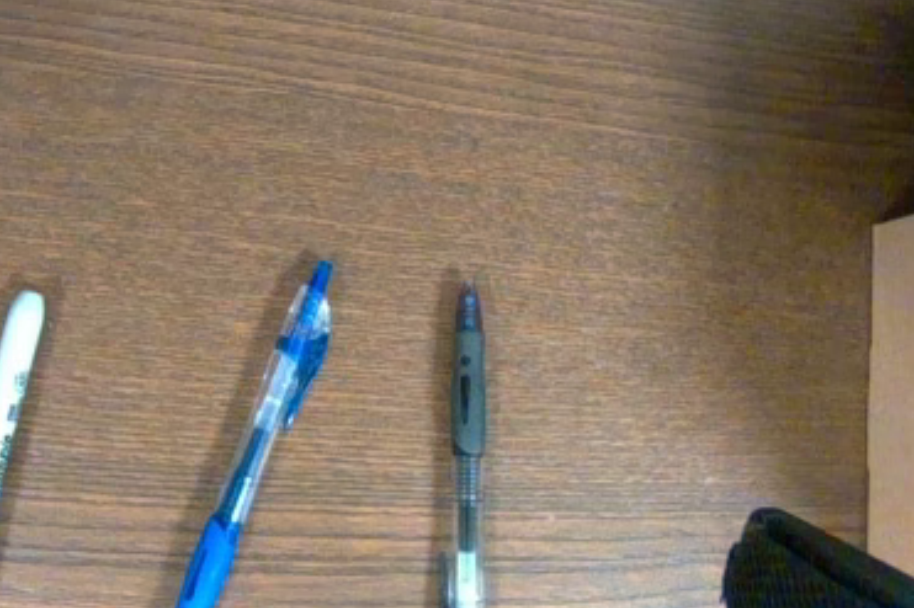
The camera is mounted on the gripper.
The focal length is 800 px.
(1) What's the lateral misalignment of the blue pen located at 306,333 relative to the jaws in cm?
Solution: Looks like 1.5 cm to the left.
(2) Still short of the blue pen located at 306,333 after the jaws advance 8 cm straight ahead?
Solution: yes
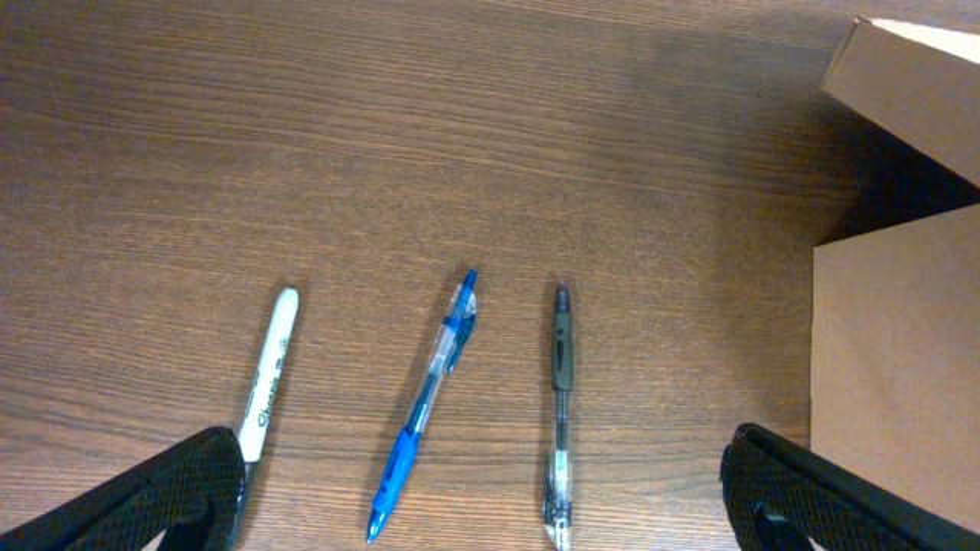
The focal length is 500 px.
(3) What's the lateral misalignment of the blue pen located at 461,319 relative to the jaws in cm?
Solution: Looks like 1.5 cm to the left.
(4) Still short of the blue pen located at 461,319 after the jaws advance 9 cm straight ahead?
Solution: yes
